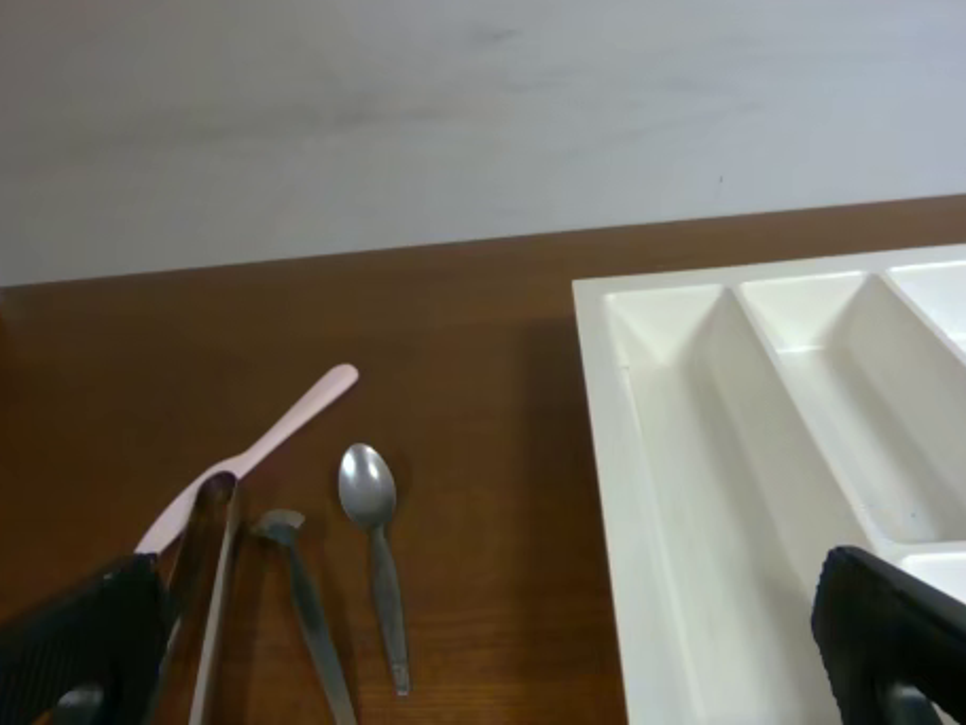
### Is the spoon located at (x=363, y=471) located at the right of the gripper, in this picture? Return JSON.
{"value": false}

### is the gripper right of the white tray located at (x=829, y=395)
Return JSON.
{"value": false}

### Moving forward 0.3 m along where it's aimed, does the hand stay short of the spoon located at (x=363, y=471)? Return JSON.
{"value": false}

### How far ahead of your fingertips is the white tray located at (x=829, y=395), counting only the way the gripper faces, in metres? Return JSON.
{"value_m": 0.260}

